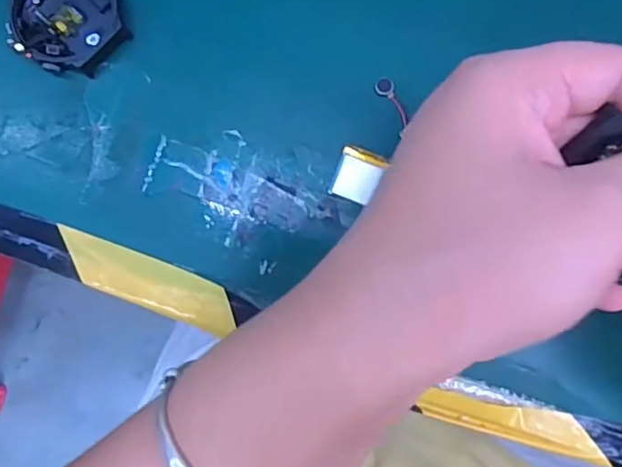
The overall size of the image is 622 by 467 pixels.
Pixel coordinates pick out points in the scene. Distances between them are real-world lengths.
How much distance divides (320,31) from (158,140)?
8.9 cm

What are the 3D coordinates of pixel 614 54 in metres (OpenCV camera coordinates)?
(0.086, -0.052, 0.167)

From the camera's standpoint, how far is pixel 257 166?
0.252m

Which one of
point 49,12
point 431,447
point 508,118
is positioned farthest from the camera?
point 431,447

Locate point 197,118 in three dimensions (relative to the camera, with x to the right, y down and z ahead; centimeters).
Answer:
(-5.1, -5.2, 25.0)

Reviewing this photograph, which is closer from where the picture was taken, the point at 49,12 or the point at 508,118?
the point at 508,118

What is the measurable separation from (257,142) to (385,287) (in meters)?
0.130

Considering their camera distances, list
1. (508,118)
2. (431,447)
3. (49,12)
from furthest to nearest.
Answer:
(431,447) > (49,12) > (508,118)

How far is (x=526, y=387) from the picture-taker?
0.255 meters

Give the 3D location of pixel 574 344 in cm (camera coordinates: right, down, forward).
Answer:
(10.7, 4.3, 25.8)

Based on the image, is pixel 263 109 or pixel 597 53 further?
pixel 263 109

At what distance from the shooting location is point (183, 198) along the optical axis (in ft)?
0.818

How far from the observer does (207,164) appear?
0.250 metres

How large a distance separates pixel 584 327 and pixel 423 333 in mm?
151

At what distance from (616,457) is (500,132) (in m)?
0.167

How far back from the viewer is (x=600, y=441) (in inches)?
10.01

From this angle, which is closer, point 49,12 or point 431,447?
point 49,12

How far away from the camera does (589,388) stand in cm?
25.6

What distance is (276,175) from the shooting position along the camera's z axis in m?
0.252

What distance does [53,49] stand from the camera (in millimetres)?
240

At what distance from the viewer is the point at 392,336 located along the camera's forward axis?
0.138 meters

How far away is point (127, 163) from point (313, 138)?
0.083m

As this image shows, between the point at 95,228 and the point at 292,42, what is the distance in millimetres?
121
